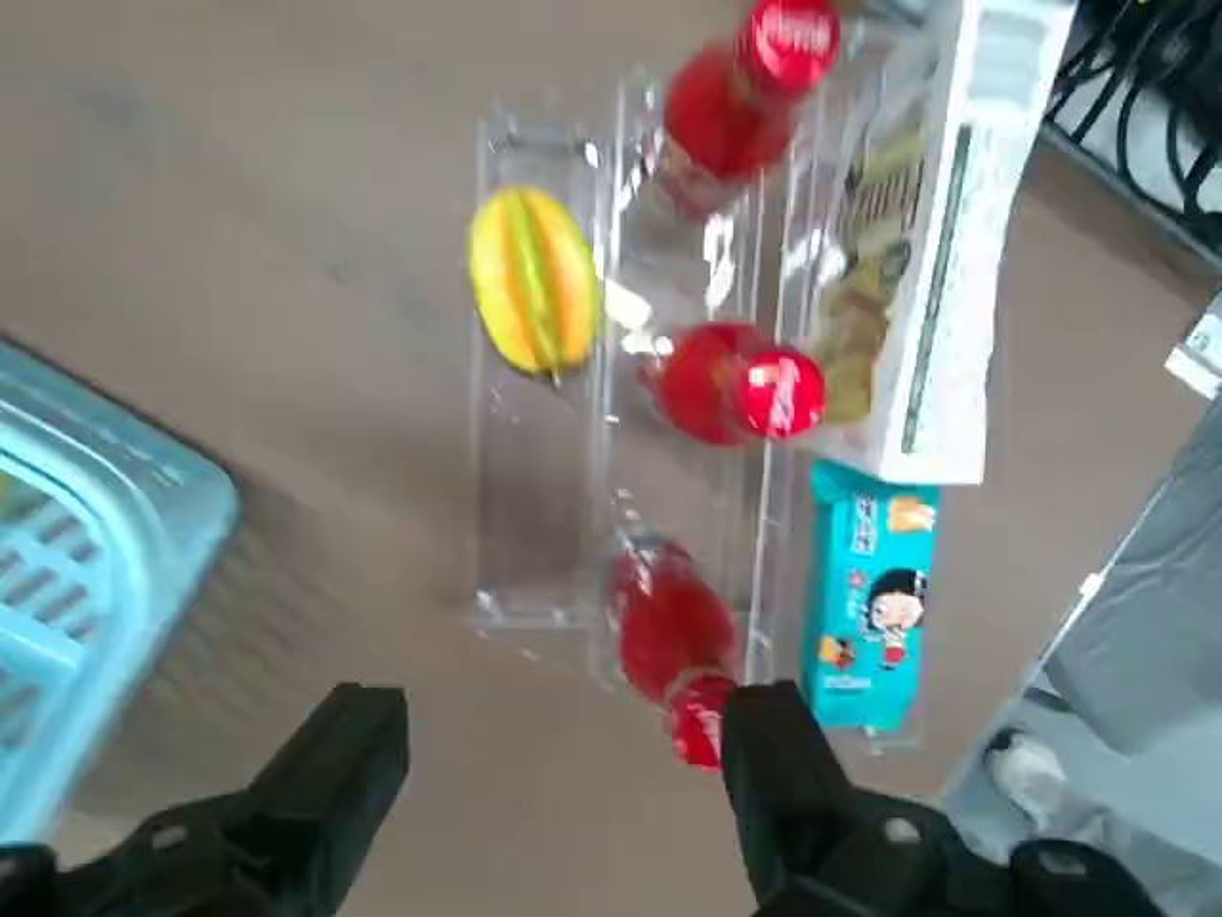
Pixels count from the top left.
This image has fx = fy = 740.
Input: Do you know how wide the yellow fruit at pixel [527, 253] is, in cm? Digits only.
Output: 6.8
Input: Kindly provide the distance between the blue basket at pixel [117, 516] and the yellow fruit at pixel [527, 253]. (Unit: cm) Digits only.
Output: 22.8
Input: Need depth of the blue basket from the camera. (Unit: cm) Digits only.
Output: 28.8
